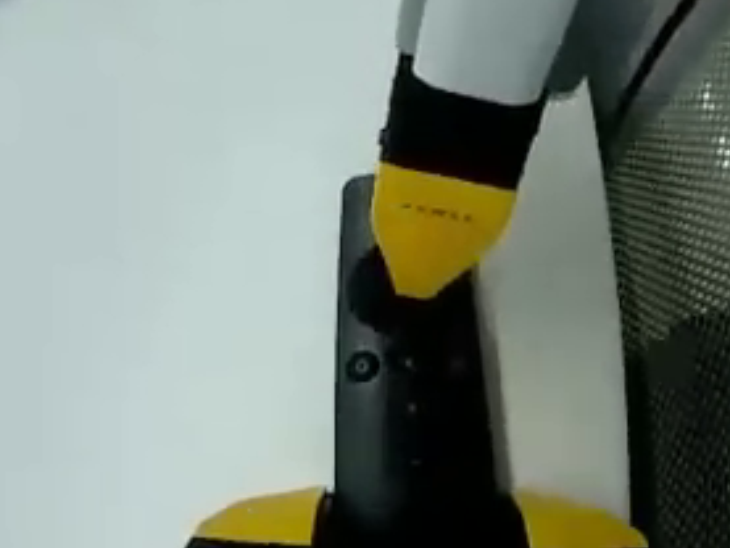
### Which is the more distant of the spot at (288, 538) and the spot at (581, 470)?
I think the spot at (581, 470).

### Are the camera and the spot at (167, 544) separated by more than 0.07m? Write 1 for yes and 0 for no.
1

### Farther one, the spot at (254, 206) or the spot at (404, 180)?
Looks like the spot at (254, 206).

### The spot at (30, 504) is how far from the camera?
I'd estimate 0.137m.

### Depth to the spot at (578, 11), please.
Its depth is about 0.069m.

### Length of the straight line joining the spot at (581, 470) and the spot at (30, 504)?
The distance is about 0.158m.

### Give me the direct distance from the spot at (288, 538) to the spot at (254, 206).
I'd say 0.128m.

